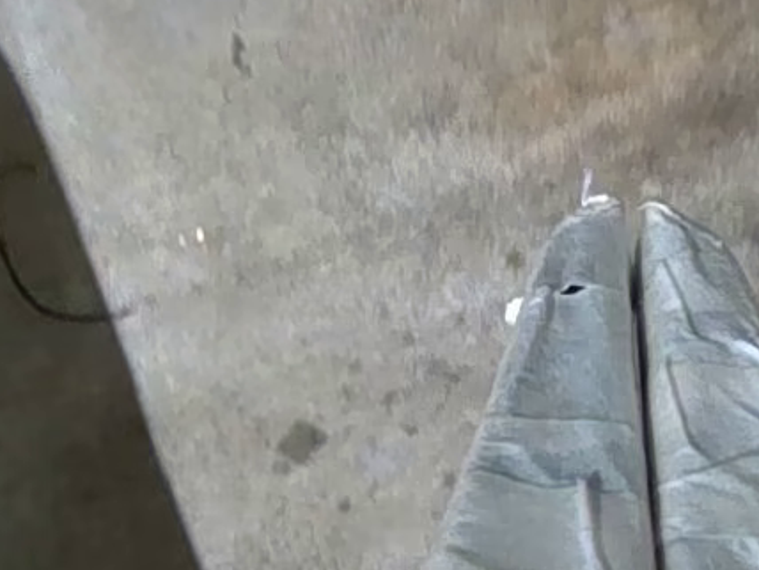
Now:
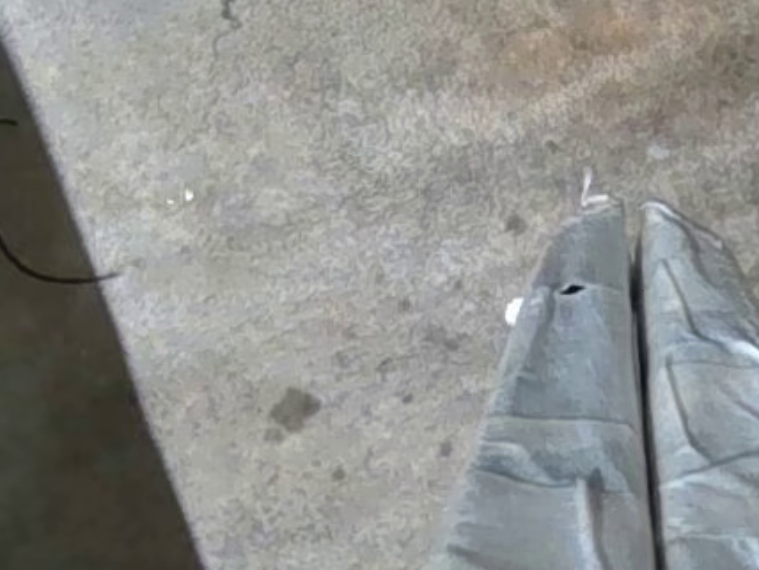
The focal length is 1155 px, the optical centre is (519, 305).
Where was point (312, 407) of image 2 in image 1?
[319, 440]
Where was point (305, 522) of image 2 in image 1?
[312, 554]
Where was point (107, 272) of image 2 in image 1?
[120, 310]
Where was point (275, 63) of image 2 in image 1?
[284, 107]
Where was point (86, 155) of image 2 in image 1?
[101, 198]
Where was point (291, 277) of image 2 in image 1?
[299, 314]
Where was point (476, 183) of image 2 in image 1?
[476, 221]
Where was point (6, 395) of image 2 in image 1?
[21, 431]
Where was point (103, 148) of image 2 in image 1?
[118, 190]
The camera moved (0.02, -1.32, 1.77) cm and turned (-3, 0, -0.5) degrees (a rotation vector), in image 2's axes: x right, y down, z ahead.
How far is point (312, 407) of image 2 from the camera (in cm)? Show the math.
Match in image 1: (319, 440)
Lens distortion: small
Corrected for the turn = (319, 440) rotated by (3, 0, 0.5) degrees = (319, 377)
Disparity in y = 377 − 407 = -30 px
Pixels from centre = 377 − 305 = 72 px
Depth = (focal length × move down − pixels from centre × move ahead) ÷ disparity = (1155 × (-1.32) − 72 × 1.77) ÷ (-30) = (-1524.6 − 127.44) ÷ (-30) = -1652.04 ÷ (-30) = 55.1 cm
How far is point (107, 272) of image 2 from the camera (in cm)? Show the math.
Match in image 1: (120, 310)
Lens distortion: small
Corrected for the turn = (120, 310) rotated by (3, 0, 0.5) degrees = (120, 246)
Disparity in y = 246 − 272 = -26 px
Pixels from centre = 246 − 305 = -59 px
Depth = (focal length × move down − pixels from centre × move ahead) ÷ disparity = (1155 × (-1.32) − (-59) × 1.77) ÷ (-26) = (-1524.6 − (-104.43)) ÷ (-26) = -1420.17 ÷ (-26) = 54.6 cm
